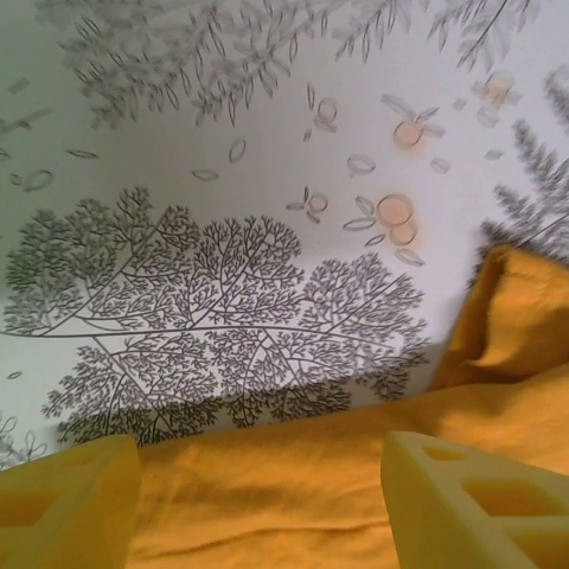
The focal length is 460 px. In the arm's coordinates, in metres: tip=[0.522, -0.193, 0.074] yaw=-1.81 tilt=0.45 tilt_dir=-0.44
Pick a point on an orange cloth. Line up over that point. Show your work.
Orange cloth: pixel (530, 384)
Going straight down, the gripper lands at: (243, 393)
Error right in the image ≈ 0.082 m
Error up in the image ≈ 0.004 m
Image right, in the arm's axes = (cos(yaw), sin(yaw)) = (cos(-1.81), sin(-1.81)) = (-0.237, -0.972)
Image up, in the arm's axes = (-sin(yaw), cos(yaw)) = (0.972, -0.237)
Move = error right × image right + error up × image up = 0.082 × (-0.237, -0.972) + 0.004 × (0.972, -0.237) = (-0.016, -0.081) m
New position = tip + move = (0.522, -0.193) + (-0.016, -0.081) = (0.506, -0.274) m
Length of the move = √((-0.016)² + (-0.081)²) = 0.083 m
Lined up already (within 0.02 m)? 0.083 ≥ 0.02, so no
